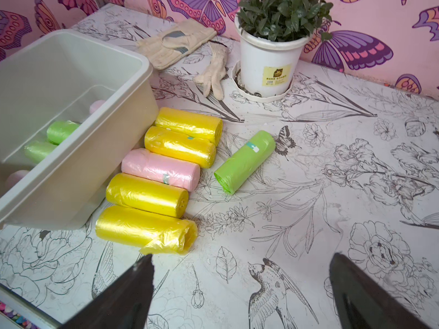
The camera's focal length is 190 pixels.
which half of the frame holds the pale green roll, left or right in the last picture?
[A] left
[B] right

[A] left

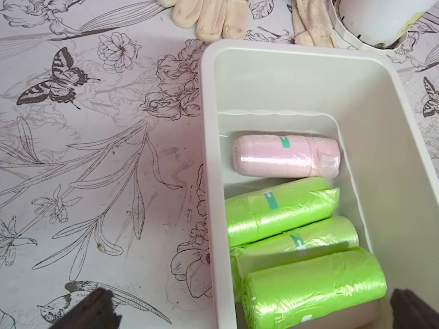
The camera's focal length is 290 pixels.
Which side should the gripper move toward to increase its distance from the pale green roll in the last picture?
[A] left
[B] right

[A] left

